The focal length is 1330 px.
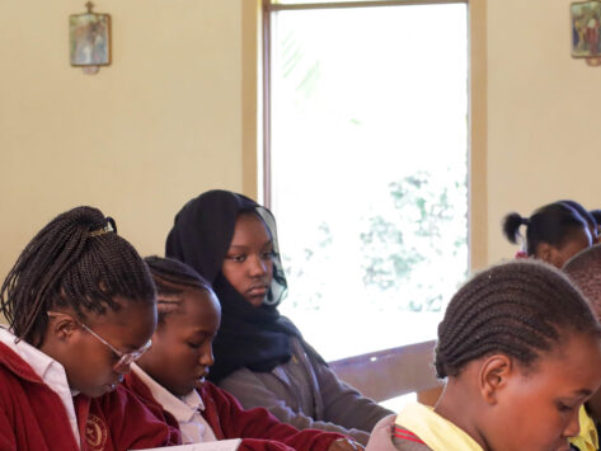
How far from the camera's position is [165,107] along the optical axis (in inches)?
363

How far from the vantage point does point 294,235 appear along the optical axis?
30.0 ft

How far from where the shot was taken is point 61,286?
8.72 feet

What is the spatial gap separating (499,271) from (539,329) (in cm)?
11

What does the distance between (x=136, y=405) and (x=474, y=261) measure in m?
5.99

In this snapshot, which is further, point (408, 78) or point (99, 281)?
point (408, 78)

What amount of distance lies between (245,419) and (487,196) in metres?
5.62

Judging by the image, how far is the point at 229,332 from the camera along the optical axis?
3.46 metres

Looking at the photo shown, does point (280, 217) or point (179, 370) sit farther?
point (280, 217)

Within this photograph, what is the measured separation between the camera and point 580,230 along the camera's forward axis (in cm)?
518

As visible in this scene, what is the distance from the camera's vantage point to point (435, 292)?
8.88 m

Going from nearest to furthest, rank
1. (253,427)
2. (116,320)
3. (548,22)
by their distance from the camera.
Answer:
(116,320)
(253,427)
(548,22)

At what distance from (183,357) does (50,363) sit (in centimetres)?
43

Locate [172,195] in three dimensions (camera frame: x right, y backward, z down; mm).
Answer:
(-880, -9172, -209)

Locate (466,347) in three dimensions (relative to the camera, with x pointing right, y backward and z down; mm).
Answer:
(212, -1681, 155)

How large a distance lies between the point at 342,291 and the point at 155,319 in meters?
6.45

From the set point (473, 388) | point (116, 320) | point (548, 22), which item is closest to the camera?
point (473, 388)

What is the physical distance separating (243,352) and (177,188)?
19.0 feet

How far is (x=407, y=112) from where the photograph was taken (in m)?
8.93

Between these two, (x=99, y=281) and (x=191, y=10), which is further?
(x=191, y=10)

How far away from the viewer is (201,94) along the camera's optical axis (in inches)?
360

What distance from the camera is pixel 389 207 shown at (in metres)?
8.96

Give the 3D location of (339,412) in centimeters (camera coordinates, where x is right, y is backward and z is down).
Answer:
(11, -366, 52)
